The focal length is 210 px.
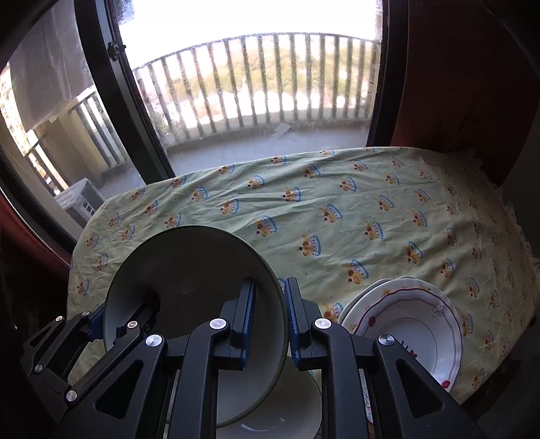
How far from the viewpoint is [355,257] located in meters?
0.301

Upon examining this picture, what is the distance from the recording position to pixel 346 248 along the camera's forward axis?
1.023 ft

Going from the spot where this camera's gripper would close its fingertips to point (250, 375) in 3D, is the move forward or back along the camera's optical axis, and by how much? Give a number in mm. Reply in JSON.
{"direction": "back", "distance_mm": 30}

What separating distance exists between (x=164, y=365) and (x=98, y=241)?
47.0cm

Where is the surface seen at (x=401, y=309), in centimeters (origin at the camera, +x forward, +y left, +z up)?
(21.1, -16.9, -9.8)

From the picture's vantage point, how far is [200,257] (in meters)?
0.135

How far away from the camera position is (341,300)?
10.48 inches

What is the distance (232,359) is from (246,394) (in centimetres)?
4.6

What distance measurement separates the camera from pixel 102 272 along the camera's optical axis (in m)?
0.319

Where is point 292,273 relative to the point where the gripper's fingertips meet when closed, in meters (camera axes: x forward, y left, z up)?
(0.169, -0.035, -0.024)

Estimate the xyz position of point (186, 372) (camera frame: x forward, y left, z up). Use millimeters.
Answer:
(52, 26, -45)

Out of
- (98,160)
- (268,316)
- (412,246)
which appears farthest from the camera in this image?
(98,160)

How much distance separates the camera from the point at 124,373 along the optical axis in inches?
1.85

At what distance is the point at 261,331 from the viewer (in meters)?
0.112

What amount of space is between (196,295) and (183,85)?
1.879 feet

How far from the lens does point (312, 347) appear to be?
2.77 inches

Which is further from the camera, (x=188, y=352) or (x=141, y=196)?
(x=141, y=196)

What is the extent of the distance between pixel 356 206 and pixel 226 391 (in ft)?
1.153

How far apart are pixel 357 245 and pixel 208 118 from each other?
541 millimetres

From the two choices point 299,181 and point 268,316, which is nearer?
point 268,316

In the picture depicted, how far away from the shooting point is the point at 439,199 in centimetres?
35.0

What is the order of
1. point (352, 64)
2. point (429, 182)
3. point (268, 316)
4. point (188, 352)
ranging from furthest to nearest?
point (352, 64) → point (429, 182) → point (268, 316) → point (188, 352)

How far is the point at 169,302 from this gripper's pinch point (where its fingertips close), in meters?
0.080

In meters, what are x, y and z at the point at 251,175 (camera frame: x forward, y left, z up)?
(0.428, 0.036, 0.118)

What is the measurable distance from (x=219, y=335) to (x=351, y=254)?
0.903ft

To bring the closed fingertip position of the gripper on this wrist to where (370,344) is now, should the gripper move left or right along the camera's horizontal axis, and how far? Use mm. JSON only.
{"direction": "right", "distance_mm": 41}

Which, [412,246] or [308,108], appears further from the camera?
[308,108]
